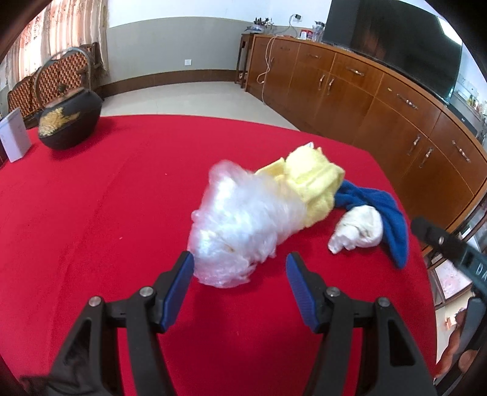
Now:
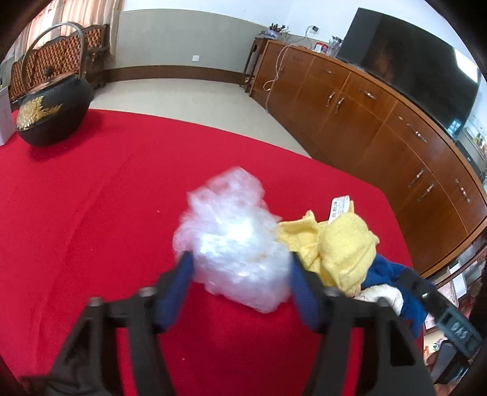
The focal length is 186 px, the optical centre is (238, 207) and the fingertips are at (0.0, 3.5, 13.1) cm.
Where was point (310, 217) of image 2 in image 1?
[280, 160]
